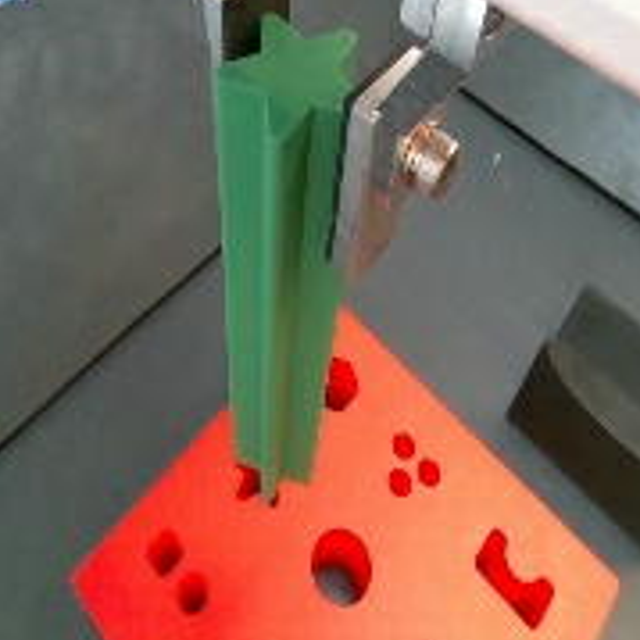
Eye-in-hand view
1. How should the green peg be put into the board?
Keep it upright, turn it so its points line up with the star-shaped hole, and lower it gently.
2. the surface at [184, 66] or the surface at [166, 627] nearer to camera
The surface at [166, 627]
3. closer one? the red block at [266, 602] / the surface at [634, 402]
The red block at [266, 602]
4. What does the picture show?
A metal gripper is by a green star-shaped peg held over a red board with holes of various shapes, on a dark grey surface.
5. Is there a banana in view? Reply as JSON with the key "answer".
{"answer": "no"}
